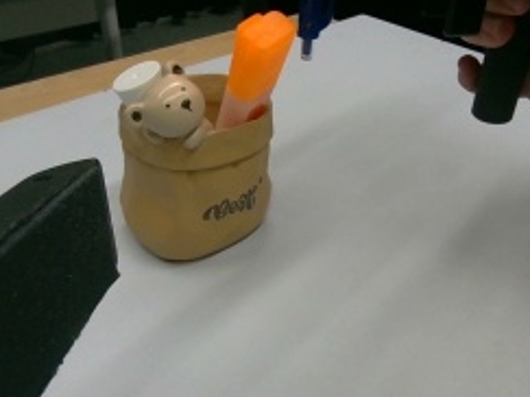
1. Tell me if the orange highlighter is wider than 5 cm.
no
2. What's the z-distance of the orange highlighter from the camera in centimetres? Round it. Just the number.
20
